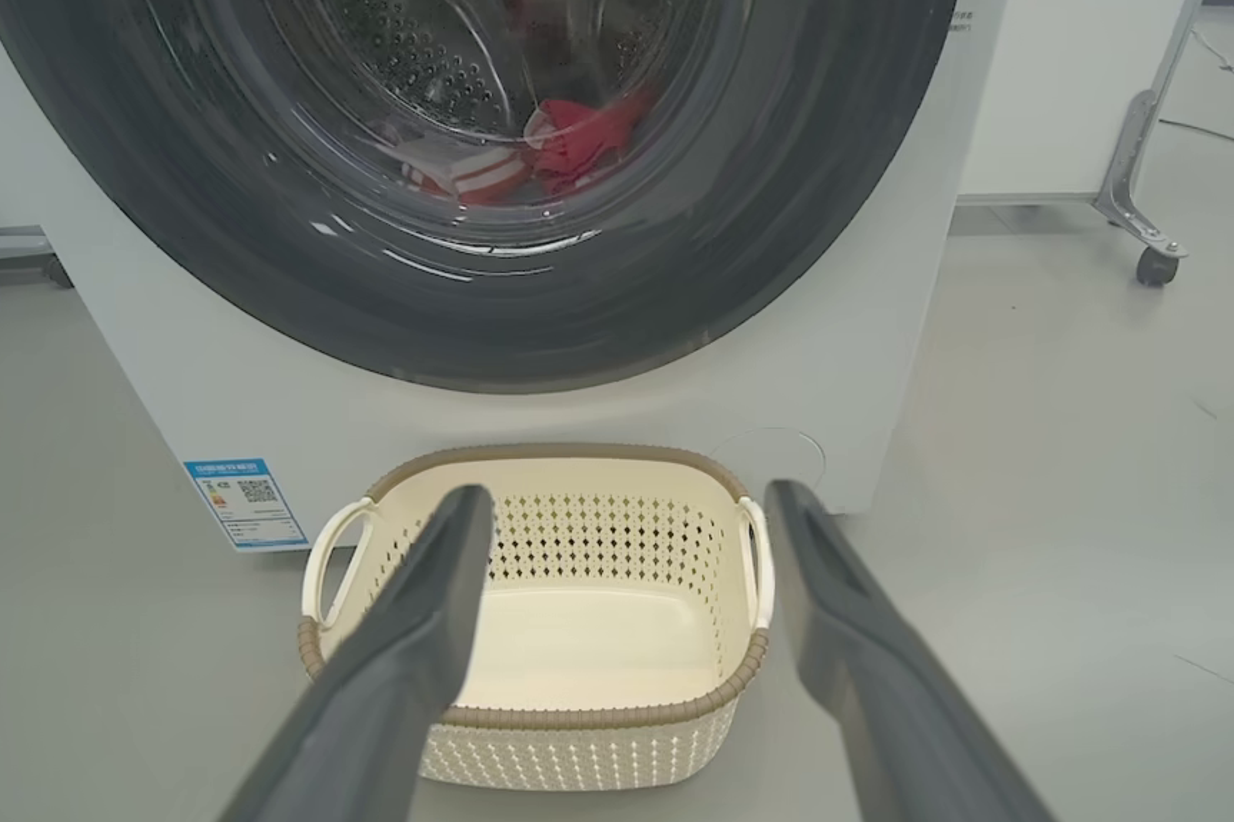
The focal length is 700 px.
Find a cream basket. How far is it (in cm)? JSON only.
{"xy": [619, 646], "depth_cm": 53.7}
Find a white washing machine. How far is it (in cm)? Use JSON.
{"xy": [479, 153], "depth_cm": 46.1}
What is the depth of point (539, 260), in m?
0.414
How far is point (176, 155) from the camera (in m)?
0.368
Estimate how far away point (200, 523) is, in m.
0.675
